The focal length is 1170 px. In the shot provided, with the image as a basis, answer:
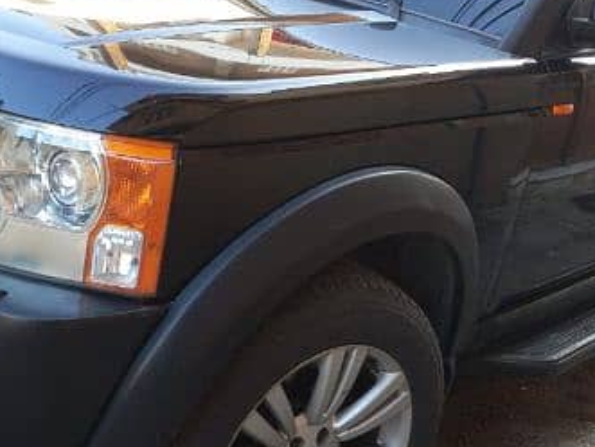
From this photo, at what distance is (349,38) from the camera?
2679 mm

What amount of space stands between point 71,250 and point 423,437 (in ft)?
3.76

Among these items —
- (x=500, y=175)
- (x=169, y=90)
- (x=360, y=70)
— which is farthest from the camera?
(x=500, y=175)

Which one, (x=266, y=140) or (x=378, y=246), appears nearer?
(x=266, y=140)

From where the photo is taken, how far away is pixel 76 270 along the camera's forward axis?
81.8 inches

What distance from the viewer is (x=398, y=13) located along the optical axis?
118 inches

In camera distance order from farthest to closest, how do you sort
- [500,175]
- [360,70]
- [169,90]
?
[500,175], [360,70], [169,90]

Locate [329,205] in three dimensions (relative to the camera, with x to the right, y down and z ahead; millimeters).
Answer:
(64, -36, 2319)

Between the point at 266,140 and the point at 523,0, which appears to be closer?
the point at 266,140

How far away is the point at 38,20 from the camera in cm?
231

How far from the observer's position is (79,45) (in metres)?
2.18

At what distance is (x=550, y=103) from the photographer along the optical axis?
3.01 meters

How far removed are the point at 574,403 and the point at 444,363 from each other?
1464 mm

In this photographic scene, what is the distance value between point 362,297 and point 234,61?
1.92ft

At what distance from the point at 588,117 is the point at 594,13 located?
1.11 feet

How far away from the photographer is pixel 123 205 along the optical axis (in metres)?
2.05

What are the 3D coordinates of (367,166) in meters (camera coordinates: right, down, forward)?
(0.15, -0.12, 2.47)

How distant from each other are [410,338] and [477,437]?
1253 millimetres

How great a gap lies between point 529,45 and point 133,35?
1099 mm

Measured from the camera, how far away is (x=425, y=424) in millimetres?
2835

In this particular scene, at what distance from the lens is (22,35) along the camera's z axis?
2.19m

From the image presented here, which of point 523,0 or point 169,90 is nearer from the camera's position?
point 169,90

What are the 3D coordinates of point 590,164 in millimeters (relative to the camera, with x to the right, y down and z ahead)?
(832, -169, 3304)
